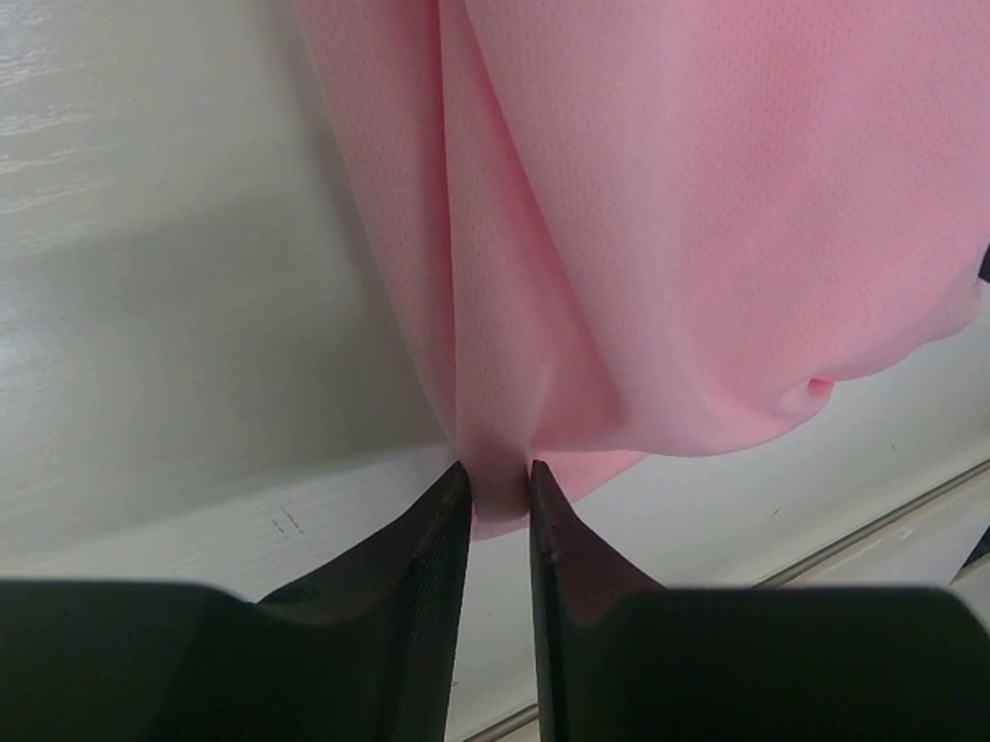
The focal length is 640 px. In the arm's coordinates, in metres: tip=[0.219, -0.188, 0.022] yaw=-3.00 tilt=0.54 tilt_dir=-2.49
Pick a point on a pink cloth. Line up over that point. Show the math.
Pink cloth: at (659, 219)
Going straight down, the gripper lands at: (496, 470)
Offset right in the picture ≈ 0.035 m
Offset up in the picture ≈ 0.056 m
Picture right, in the arm's axes = (cos(yaw), sin(yaw)) = (cos(-3.00), sin(-3.00)) = (-0.990, -0.141)
Picture up, in the arm's axes = (-sin(yaw), cos(yaw)) = (0.141, -0.990)
Move = offset right · picture right + offset up · picture up = 0.035 · (-0.990, -0.141) + 0.056 · (0.141, -0.990) = (-0.027, -0.060) m
New position = tip + move = (0.219, -0.188) + (-0.027, -0.060) = (0.192, -0.248) m
Distance to move = √((-0.027)² + (-0.060)²) = 0.066 m
Lined up before the move (within 0.02 m)? 0.066 ≥ 0.02, so no
